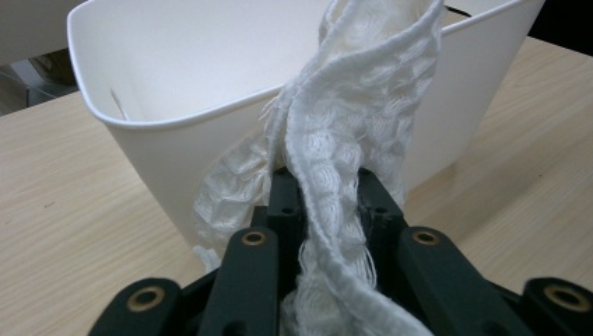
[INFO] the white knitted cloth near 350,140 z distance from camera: 100 millimetres
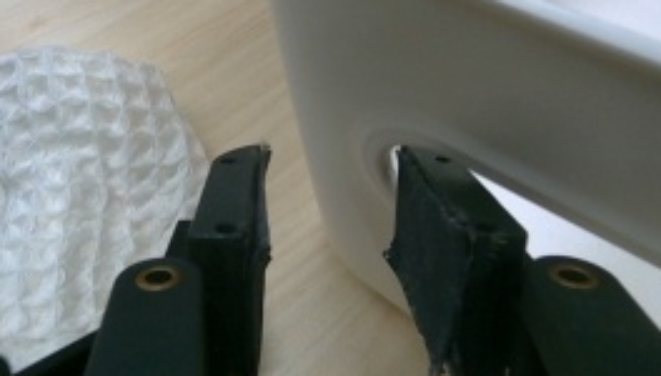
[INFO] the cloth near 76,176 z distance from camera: 184 millimetres
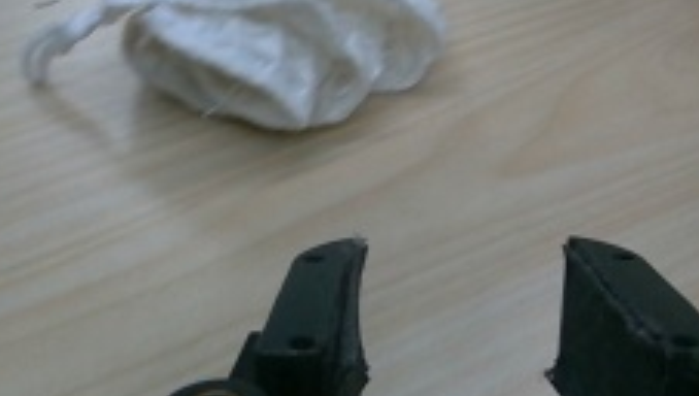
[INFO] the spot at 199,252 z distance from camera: 171 millimetres
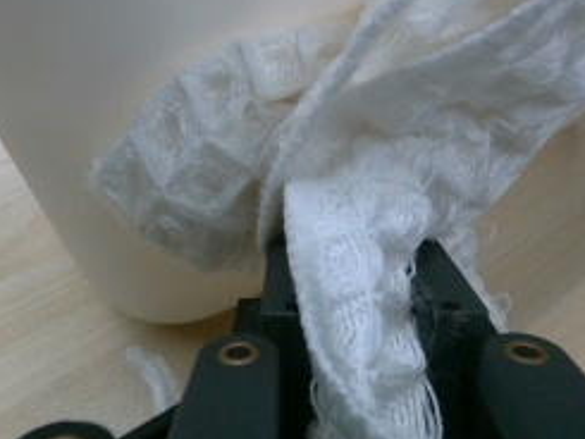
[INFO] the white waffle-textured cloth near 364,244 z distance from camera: 86 millimetres
